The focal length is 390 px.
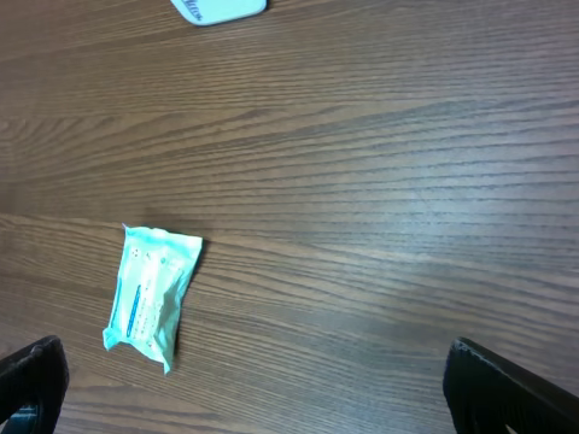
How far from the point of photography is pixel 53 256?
436 millimetres

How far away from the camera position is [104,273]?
1.339ft

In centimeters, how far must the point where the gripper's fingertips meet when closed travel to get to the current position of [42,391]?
4.7

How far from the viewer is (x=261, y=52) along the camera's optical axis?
370mm

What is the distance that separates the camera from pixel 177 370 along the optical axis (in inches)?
14.53

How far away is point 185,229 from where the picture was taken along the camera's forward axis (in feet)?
1.246

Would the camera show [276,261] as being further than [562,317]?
Yes

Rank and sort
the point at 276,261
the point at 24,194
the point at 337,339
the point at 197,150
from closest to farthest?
1. the point at 337,339
2. the point at 276,261
3. the point at 197,150
4. the point at 24,194

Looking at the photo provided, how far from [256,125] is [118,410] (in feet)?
1.051

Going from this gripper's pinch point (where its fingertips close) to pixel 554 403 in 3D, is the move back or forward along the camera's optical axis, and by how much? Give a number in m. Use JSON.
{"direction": "back", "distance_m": 0.027}

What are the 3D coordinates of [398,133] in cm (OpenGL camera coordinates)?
(8.7, 6.7, -32.2)

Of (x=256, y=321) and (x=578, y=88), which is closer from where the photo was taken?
(x=578, y=88)

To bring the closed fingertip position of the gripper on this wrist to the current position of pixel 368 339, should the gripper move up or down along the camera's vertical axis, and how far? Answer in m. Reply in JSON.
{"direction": "down", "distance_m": 0.062}

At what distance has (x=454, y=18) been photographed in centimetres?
31.7

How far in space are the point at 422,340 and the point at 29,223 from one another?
45.4 cm

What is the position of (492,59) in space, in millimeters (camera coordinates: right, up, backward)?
(151, 118, -306)

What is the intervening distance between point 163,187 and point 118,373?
0.199 m

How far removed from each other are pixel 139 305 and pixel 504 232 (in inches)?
12.12

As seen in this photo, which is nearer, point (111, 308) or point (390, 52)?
point (390, 52)

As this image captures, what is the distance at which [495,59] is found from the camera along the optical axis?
0.305 metres

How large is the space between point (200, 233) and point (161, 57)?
0.653 ft

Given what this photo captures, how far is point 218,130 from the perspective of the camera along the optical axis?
0.377 meters

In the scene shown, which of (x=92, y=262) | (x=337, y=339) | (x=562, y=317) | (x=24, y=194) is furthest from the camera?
(x=24, y=194)

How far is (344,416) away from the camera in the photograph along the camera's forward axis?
317mm

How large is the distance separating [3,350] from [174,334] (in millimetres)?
263

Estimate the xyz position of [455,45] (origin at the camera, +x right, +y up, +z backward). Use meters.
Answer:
(0.128, 0.134, -0.315)

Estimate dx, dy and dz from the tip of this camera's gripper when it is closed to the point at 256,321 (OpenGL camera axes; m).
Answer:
(-0.021, -0.058, -0.253)
